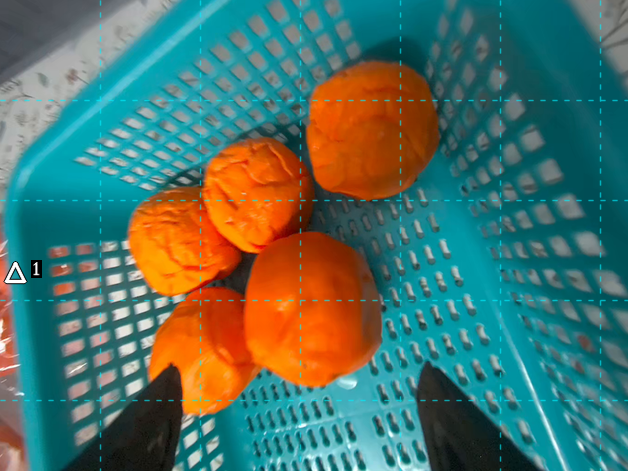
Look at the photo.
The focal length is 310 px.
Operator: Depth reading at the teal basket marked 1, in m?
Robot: about 0.169 meters
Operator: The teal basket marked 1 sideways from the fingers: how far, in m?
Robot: left 0.159 meters
